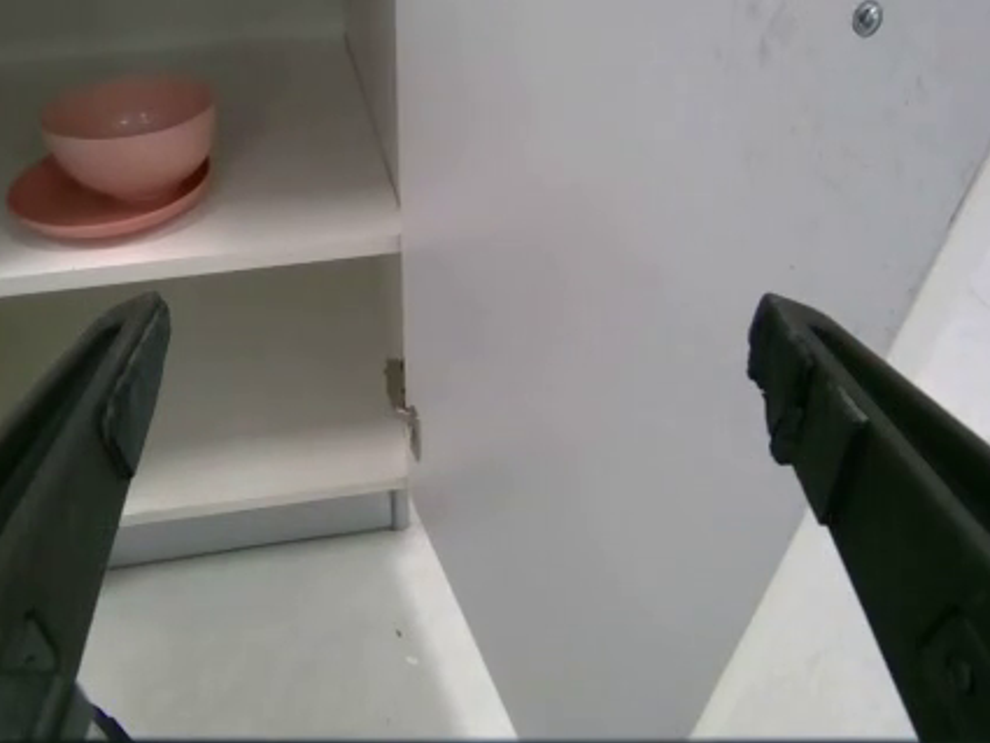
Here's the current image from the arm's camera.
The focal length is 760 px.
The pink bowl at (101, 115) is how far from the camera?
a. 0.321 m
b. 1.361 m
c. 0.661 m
c.
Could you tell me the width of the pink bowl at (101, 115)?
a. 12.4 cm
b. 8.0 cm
a.
